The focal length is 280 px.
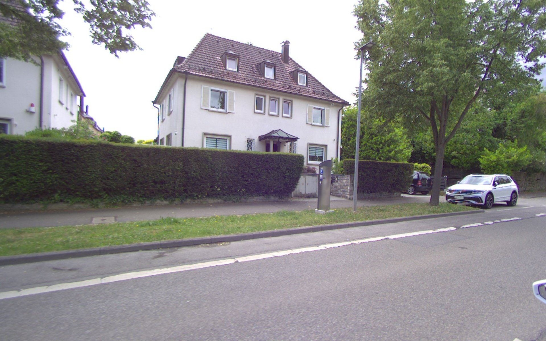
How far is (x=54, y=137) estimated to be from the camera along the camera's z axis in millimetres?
8365

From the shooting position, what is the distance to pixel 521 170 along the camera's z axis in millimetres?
25200

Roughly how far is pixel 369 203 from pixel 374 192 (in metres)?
2.98

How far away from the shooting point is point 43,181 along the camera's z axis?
8129 mm

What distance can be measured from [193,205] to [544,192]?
95.2 feet

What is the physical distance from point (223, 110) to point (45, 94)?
9093 millimetres

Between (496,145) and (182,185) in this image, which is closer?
(182,185)

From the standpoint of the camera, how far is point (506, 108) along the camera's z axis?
25451mm

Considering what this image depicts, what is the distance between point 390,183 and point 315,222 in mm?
9767

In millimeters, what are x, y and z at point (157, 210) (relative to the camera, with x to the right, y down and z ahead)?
(-3722, 1171, 8849)

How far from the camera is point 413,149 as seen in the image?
90.3 ft

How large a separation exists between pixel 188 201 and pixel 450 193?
12774 millimetres

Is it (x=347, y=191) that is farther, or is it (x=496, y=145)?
(x=496, y=145)

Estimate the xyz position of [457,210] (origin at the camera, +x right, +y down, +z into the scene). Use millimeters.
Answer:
(7263, 1468, 11156)

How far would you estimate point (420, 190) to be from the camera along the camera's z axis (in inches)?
762

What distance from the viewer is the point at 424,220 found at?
8983 millimetres

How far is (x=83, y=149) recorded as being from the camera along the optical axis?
27.8 ft

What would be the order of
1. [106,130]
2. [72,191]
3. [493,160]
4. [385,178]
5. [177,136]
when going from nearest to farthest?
[72,191]
[385,178]
[177,136]
[493,160]
[106,130]

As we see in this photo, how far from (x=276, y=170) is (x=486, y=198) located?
10.7 metres

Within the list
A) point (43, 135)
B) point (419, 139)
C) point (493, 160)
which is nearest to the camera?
point (43, 135)

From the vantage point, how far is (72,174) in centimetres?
842

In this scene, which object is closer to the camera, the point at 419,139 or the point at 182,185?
the point at 182,185

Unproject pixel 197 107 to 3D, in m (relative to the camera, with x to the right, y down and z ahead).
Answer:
(-4.81, -3.86, 17.32)
